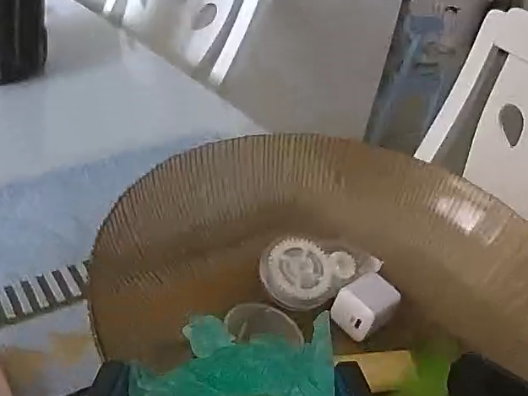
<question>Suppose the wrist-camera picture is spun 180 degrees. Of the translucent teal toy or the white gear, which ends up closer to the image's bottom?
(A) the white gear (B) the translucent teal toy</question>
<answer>(A)</answer>
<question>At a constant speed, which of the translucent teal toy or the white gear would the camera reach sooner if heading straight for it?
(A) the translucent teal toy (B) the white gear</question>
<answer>(A)</answer>
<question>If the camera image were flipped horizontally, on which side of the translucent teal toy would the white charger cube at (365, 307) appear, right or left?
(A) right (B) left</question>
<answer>(B)</answer>
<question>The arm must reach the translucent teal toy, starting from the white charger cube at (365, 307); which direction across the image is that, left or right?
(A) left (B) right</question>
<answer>(A)</answer>
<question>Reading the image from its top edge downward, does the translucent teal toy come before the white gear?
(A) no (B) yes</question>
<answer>(A)</answer>
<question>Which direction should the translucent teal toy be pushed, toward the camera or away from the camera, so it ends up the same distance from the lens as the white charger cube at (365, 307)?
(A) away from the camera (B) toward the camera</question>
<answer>(A)</answer>
